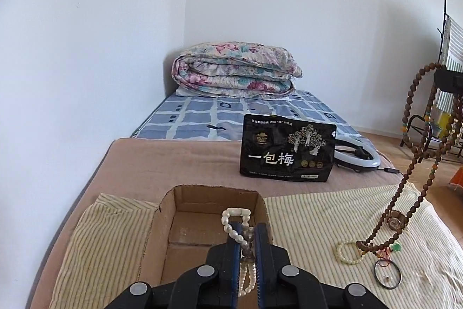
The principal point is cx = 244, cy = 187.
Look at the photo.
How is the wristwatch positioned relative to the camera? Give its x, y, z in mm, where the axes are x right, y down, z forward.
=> (348, 114, 409)
